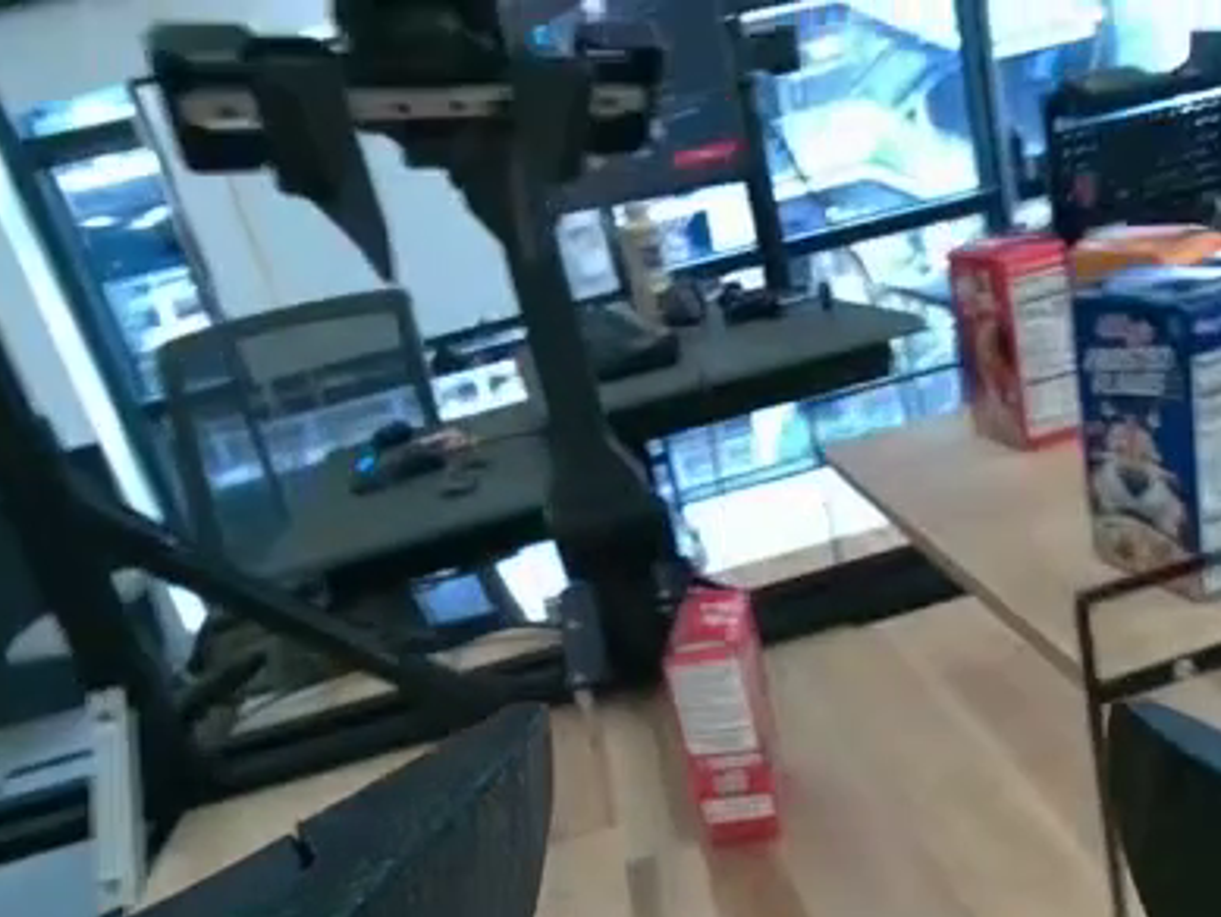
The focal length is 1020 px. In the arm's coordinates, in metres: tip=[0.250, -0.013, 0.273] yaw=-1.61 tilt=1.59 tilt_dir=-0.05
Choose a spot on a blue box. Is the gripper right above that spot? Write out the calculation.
Blue box: at (1175, 325)
Spot straight below the gripper: below the picture
Gap right in the picture ~ 0.148 m
Gap up in the picture ~ 0.287 m
Picture right, in the arm's axes = (cos(yaw), sin(yaw)) = (cos(-1.61), sin(-1.61)) = (-0.039, -0.999)
Picture up, in the arm's axes = (-sin(yaw), cos(yaw)) = (0.999, -0.039)
Move = gap right * picture right + gap up * picture up = 0.148 * (-0.039, -0.999) + 0.287 * (0.999, -0.039) = (0.281, -0.159) m
Goal = tip + move = (0.250, -0.013) + (0.281, -0.159) = (0.531, -0.172) m
Length of the move = sqrt(0.281**2 + (-0.159)**2) = 0.323 m
Lined up (within 0.02 m)? 0.323 >= 0.02, so no
